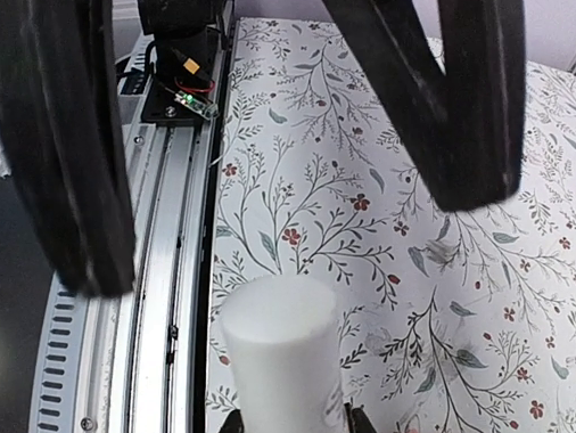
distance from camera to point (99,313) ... 11 inches
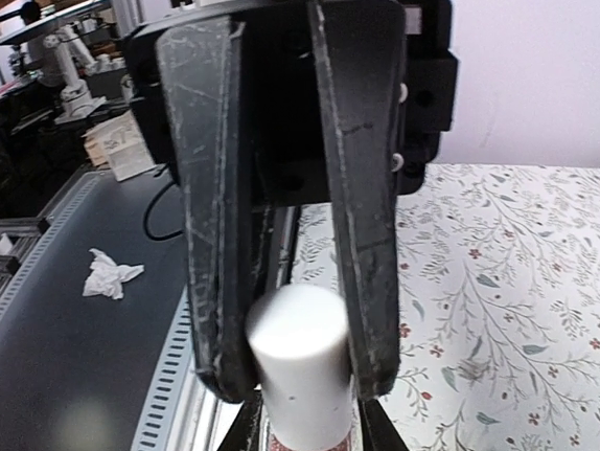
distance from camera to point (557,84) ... 21 inches
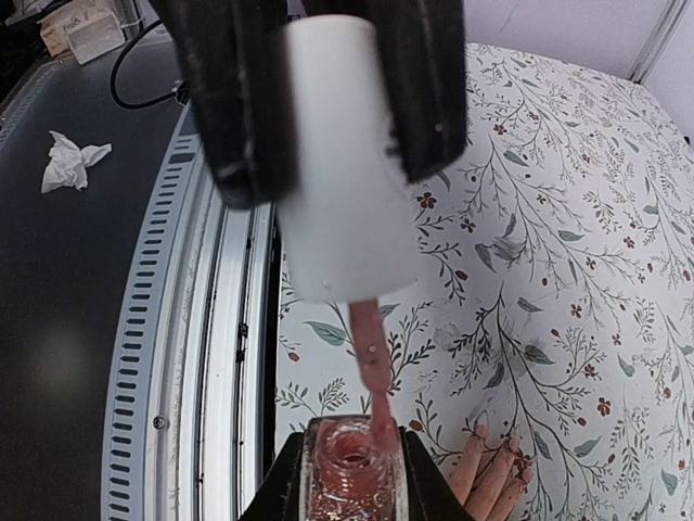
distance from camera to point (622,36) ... 20 inches
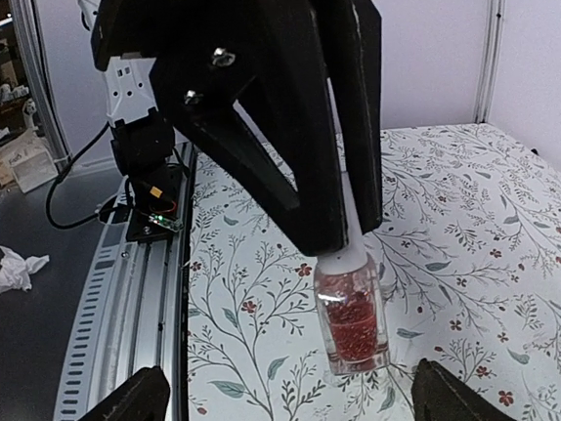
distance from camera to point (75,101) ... 23 inches
